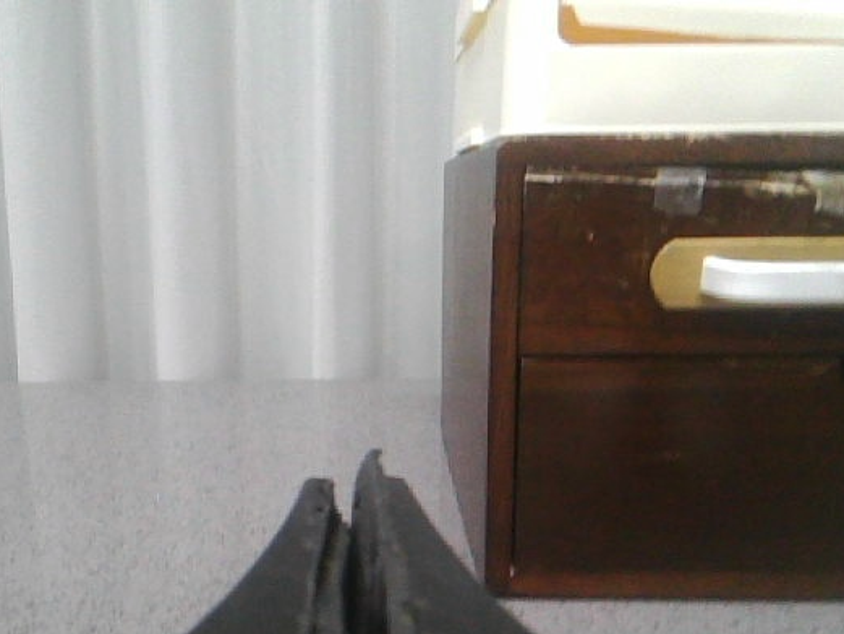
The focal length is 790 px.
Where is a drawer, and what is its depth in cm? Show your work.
Location: (710, 474)
Edge pixels: (693, 359), (693, 592)
Apparent span = 592 - 359 = 233 px
Real span: about 11.1 cm
Distance from the camera = focal length * real span / apparent span = 790 * 11.1 / 233 = 37.6 cm
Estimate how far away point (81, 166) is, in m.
0.771
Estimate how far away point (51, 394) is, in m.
0.789
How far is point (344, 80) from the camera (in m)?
0.755
